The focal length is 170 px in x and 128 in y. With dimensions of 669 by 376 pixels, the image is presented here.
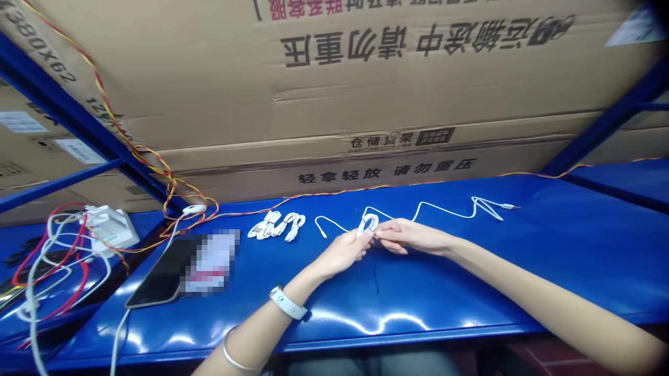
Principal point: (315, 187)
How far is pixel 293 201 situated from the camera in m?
0.492

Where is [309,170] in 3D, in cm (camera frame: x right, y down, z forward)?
(-1.5, -6.0, 43.9)

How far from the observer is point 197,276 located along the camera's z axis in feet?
1.181

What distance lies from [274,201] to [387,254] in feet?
1.136

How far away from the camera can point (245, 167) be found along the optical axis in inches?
16.31

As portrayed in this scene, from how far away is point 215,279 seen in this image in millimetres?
321

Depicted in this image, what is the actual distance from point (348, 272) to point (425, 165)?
0.410 m

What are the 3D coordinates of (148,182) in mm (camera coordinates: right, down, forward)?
(-449, -19, 447)

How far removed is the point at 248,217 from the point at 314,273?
29.2 cm

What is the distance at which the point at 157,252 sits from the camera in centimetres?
38.0

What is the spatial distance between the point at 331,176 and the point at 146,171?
478mm

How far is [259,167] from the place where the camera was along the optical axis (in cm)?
41.8

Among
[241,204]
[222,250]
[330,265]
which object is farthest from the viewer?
[241,204]

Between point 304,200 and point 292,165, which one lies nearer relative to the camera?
point 292,165

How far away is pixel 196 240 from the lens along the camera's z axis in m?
0.367

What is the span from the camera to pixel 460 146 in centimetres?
41.4

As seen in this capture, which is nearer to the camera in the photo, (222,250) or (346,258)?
(346,258)

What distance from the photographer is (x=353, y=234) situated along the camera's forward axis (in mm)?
284

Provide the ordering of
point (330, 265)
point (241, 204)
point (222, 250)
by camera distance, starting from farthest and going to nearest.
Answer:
point (241, 204) → point (222, 250) → point (330, 265)

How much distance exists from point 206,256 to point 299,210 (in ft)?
0.820

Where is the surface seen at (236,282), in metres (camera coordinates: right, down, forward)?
(-0.160, 0.256, 0.335)

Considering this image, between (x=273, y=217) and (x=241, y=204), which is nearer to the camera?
(x=273, y=217)

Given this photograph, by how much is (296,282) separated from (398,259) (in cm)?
18.5
